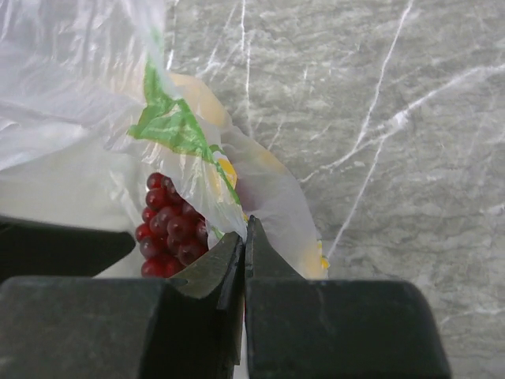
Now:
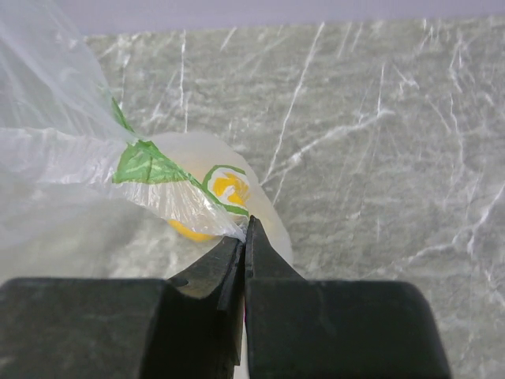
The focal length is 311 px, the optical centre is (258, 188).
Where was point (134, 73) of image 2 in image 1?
[187, 12]
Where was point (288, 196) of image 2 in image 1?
[387, 174]
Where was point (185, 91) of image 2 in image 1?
[247, 29]
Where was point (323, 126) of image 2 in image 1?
[444, 69]
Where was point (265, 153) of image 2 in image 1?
[354, 112]
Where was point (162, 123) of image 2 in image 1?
[218, 74]
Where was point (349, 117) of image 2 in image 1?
[490, 52]
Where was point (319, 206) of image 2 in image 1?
[434, 192]
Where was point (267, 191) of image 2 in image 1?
[356, 167]
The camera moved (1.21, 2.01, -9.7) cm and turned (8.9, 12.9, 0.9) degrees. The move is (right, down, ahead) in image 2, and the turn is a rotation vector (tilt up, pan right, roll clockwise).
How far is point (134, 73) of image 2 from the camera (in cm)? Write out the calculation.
Same point in image 1: (187, 12)
Lens distortion: small
Without the rotation = (187, 12) rotated by (-8.9, -12.9, -0.9) degrees = (114, 62)
Parallax in x = 114 − 134 = -20 px
Pixels from centre = 114 − 258 = -144 px
Depth = (focal length × move right − pixels from centre × move ahead) ÷ parallax = (311 × 1.21 − (-144) × (-9.7)) ÷ (-20) = (376.31 − 1396.8) ÷ (-20) = -1020.49 ÷ (-20) = 51.0 cm
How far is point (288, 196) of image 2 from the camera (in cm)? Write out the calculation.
Same point in image 1: (387, 174)
Lens distortion: small
Without the rotation = (387, 174) rotated by (-8.9, -12.9, -0.9) degrees = (311, 221)
Parallax in y = 221 − 196 = 25 px
Pixels from centre = 221 − 188 = 33 px
Depth = (focal length × move down − pixels from centre × move ahead) ÷ parallax = (311 × 2.01 − 33 × (-9.7)) ÷ 25 = (625.11 − (-320.1)) ÷ 25 = 945.21 ÷ 25 = 37.8 cm
